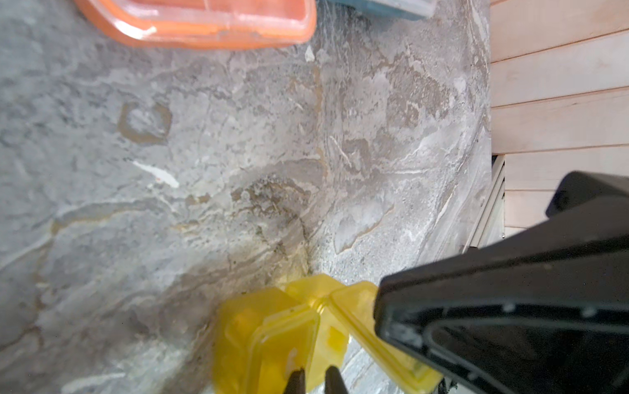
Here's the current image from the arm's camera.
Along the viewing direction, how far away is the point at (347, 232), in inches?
That's 6.0 in.

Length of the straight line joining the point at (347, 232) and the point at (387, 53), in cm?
~10.3 cm

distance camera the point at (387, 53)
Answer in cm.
Approximately 17.3 cm.

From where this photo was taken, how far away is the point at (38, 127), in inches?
Close to 2.5 in.

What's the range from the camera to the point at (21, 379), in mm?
Somewhere near 60 mm.

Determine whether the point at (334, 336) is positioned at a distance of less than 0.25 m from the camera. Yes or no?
yes

